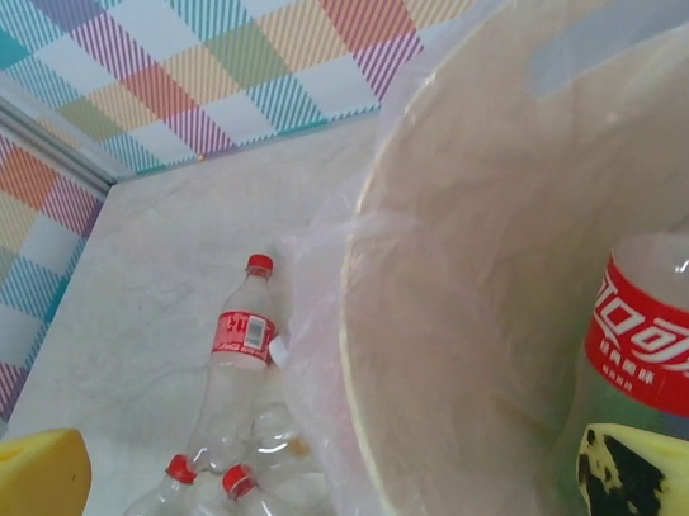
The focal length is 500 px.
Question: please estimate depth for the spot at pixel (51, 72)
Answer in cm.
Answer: about 73.1cm

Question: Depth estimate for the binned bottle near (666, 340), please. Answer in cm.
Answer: about 18.4cm

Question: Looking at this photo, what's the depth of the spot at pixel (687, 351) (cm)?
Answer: about 18.0cm

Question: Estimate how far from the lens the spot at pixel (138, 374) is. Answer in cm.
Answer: about 64.7cm

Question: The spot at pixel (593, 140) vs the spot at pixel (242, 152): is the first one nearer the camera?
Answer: yep

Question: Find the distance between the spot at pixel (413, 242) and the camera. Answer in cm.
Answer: about 17.9cm

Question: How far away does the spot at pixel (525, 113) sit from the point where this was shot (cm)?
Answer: about 22.9cm

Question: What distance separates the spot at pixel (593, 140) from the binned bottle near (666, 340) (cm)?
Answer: about 10.4cm

